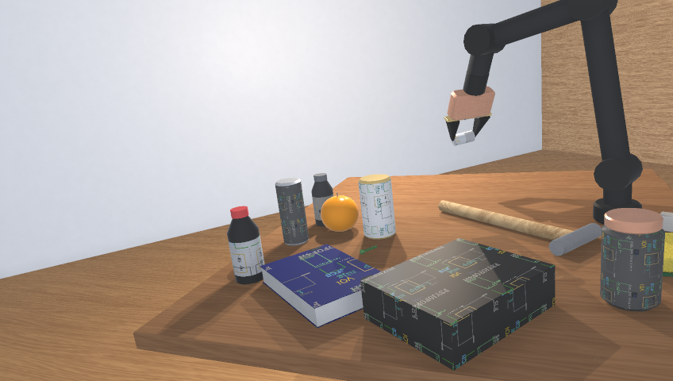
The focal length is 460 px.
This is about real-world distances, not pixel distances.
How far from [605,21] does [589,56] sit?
61 mm

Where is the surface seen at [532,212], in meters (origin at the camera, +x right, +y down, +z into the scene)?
(0.416, 0.046, 0.982)

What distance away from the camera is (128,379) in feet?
5.792

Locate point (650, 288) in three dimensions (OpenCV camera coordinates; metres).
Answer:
(0.386, 0.120, 0.569)

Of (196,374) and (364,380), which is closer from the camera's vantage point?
(364,380)

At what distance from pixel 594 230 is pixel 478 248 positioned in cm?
25.8

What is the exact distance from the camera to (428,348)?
1.781 ft

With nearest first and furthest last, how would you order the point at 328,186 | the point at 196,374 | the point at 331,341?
the point at 331,341
the point at 328,186
the point at 196,374

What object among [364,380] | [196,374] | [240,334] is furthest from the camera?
[196,374]

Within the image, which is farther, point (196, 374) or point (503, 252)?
point (196, 374)

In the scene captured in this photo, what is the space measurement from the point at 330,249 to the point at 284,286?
139mm

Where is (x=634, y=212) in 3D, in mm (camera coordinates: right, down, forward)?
(379, 28, 589)

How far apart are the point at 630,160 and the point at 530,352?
500 mm

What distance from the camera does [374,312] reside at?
61.9cm

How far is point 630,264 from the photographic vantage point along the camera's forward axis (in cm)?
56.7

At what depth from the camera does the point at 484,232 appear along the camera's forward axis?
90.1cm

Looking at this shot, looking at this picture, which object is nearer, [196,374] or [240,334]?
[240,334]

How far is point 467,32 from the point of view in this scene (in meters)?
0.933

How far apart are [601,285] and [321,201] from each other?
23.03 inches

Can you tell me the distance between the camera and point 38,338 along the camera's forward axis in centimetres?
216.0

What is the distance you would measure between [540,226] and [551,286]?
250 millimetres

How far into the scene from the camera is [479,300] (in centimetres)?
54.2

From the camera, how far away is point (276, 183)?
0.937 metres
